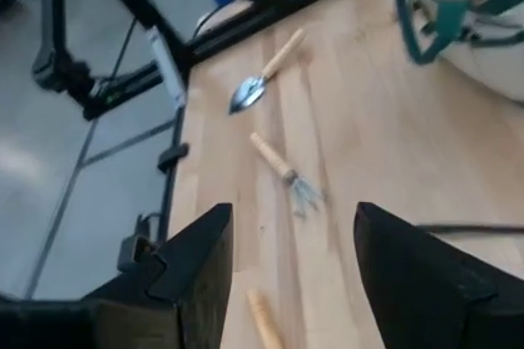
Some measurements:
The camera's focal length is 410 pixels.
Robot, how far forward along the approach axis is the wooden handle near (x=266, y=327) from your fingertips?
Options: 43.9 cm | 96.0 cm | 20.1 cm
20.1 cm
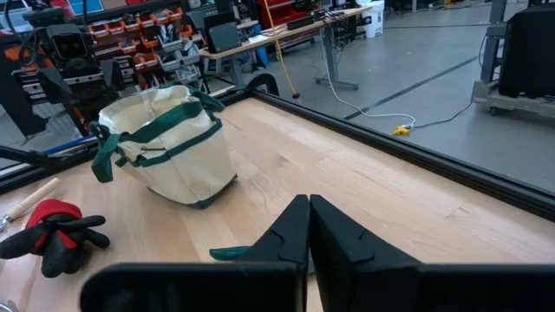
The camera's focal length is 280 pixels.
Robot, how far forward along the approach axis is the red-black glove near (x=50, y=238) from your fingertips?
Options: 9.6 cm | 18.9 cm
18.9 cm
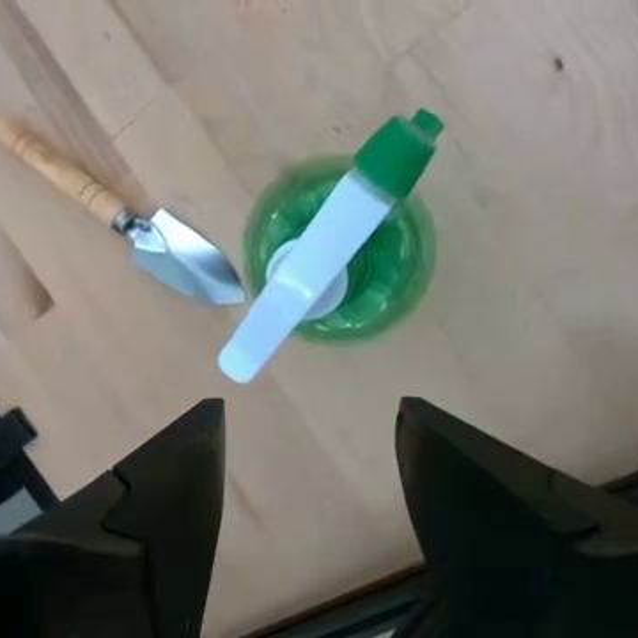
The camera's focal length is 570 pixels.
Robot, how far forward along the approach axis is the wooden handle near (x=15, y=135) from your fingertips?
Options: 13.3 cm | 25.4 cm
25.4 cm
